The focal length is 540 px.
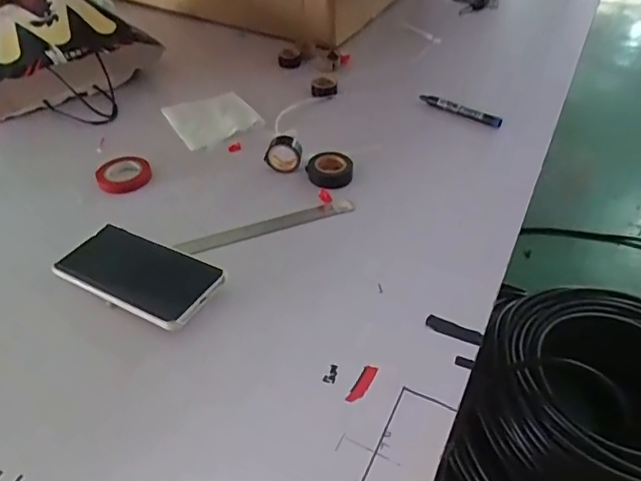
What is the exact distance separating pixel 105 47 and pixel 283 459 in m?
0.63

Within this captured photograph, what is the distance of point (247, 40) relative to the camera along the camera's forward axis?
989mm

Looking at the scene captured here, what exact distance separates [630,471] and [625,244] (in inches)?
35.40

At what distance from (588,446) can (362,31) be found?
0.87m

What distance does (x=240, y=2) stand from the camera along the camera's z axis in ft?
3.15

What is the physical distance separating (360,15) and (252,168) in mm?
539

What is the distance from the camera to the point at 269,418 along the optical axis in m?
0.47

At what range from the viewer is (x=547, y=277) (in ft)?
5.08

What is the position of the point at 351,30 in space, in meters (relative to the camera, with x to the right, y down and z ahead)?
(0.063, -0.423, 1.082)

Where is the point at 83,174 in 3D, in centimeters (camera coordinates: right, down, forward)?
(-29.5, -8.3, 67.1)

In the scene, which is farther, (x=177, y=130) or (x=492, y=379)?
(x=492, y=379)

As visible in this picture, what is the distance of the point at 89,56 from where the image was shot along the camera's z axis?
77.0 centimetres

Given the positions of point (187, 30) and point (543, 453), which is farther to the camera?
point (187, 30)

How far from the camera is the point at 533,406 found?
986 mm

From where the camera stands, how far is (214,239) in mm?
560

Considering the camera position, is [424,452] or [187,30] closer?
[424,452]

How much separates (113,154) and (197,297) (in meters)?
0.31

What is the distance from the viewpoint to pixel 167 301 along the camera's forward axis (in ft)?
1.56

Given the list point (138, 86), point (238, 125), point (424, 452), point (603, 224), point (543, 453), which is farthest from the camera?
point (603, 224)

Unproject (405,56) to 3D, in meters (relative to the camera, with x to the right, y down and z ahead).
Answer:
(0.168, -0.364, 1.065)

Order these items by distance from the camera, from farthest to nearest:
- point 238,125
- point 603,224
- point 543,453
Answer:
point 603,224 > point 543,453 > point 238,125

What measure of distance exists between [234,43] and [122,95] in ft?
0.96

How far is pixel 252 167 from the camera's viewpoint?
0.66 metres
